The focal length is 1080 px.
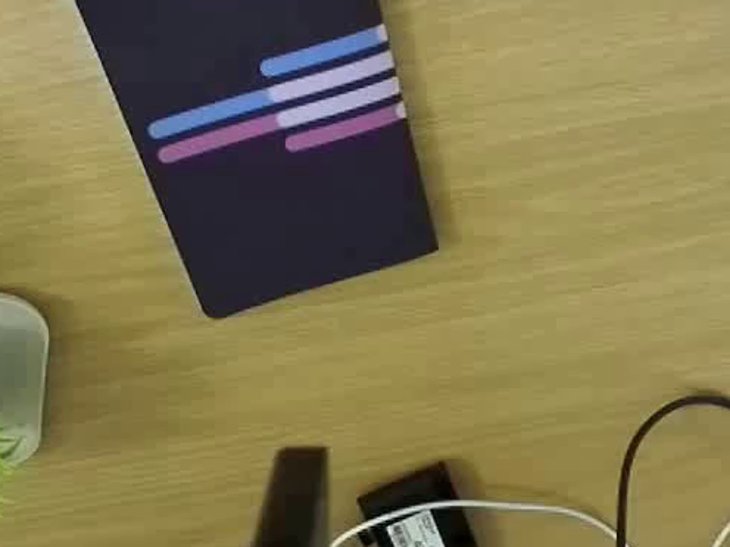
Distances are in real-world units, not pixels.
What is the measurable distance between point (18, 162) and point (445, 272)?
23.4 centimetres

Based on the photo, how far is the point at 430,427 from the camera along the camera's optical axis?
0.675 m

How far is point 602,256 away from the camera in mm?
628

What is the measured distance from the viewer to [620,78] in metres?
0.572

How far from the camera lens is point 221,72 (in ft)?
1.764

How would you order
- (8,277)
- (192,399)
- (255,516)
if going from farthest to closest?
(255,516)
(192,399)
(8,277)

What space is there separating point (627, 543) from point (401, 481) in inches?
7.35

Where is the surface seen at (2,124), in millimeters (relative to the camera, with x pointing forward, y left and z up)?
(540, 174, 71)

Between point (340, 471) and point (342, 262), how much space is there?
15.6cm

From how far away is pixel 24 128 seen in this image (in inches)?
21.36

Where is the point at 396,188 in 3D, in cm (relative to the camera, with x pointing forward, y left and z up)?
(58.2, -1.7, 4.5)

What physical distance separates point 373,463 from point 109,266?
0.212 meters

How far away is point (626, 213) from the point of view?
617mm

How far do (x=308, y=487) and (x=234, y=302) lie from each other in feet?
1.531

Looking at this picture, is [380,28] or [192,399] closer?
[380,28]

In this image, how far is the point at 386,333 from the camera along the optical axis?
63.6 centimetres

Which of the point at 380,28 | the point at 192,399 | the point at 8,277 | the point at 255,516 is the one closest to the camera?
the point at 380,28

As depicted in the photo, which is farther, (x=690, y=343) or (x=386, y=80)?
(x=690, y=343)

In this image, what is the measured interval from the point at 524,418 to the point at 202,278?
0.228m

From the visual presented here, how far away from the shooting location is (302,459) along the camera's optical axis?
147mm

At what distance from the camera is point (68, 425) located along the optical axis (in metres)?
0.635

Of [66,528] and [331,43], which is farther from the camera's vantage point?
[66,528]

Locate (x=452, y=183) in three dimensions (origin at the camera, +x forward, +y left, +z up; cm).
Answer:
(59.1, -4.8, 4.9)
